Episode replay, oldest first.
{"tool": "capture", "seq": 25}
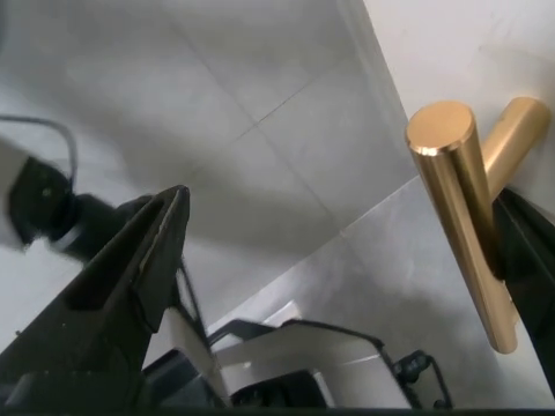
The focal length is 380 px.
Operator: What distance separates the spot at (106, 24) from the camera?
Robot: 53.9 centimeters, roughly.
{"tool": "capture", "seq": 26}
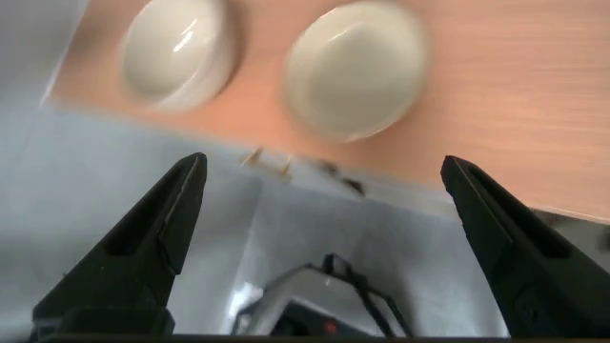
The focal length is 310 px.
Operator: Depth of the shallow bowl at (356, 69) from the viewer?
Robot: Approximately 32.1 centimeters.
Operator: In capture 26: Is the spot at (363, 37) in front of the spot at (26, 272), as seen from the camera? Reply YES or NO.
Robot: YES.
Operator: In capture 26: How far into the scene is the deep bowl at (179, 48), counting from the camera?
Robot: Roughly 41.4 centimeters from the viewpoint.
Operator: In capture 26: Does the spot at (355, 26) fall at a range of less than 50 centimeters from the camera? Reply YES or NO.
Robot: YES.
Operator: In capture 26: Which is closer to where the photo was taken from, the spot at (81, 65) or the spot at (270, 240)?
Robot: The spot at (81, 65) is in front.
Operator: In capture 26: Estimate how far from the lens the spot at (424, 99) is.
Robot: It's about 28.7 centimeters away.
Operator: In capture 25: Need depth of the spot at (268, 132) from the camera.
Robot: The spot at (268, 132) sits about 70.7 centimeters away.
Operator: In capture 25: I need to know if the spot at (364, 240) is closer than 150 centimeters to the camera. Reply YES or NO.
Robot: YES.
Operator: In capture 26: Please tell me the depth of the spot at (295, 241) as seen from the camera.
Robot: Somewhere near 114.0 centimeters.
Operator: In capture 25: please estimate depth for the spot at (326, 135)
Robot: Roughly 73.7 centimeters.
